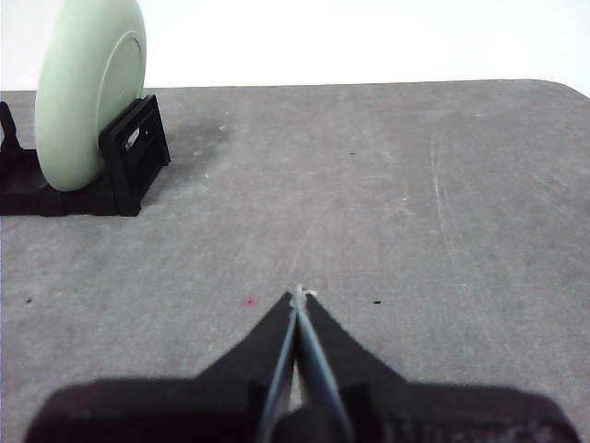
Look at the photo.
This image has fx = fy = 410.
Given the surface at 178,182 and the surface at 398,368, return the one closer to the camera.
the surface at 398,368
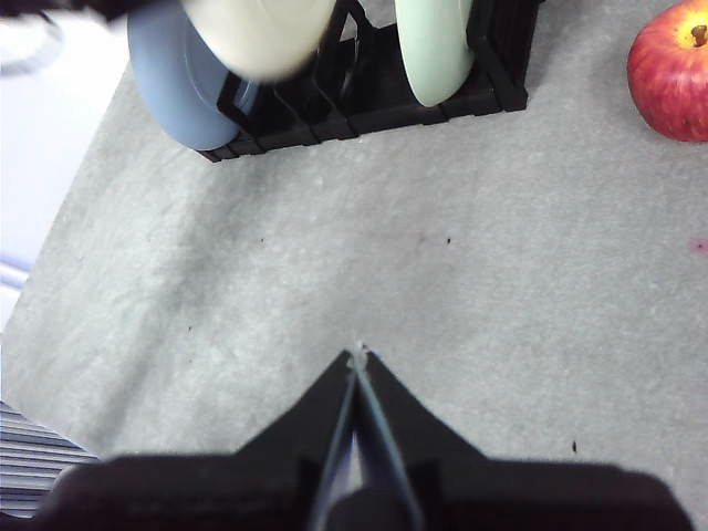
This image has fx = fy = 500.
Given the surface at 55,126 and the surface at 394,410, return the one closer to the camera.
the surface at 394,410
